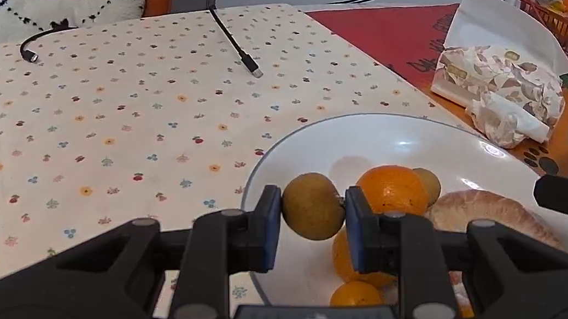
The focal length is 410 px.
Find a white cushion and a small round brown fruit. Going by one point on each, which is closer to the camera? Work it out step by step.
White cushion: at (63, 11), depth: about 66.1 cm
Small round brown fruit: at (312, 201), depth: about 14.3 cm
Comparison: 14.3 < 66.1
Closer: small round brown fruit
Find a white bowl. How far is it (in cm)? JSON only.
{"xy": [339, 147], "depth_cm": 26.7}
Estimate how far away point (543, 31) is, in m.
0.35
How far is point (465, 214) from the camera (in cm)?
23.4
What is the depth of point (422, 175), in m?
0.25
